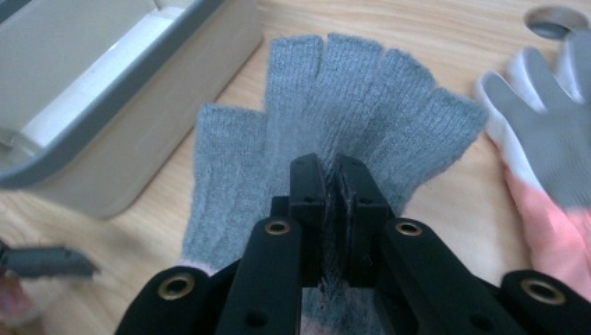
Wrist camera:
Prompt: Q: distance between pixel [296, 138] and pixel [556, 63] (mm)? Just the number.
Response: 245

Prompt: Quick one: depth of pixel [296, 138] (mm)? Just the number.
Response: 103

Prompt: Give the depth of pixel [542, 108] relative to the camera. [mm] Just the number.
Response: 204

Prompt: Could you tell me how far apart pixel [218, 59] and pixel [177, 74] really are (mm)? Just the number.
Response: 49

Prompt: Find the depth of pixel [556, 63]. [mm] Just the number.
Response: 228

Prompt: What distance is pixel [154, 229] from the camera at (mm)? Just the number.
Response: 234

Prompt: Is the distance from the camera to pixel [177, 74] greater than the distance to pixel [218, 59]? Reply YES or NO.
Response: NO

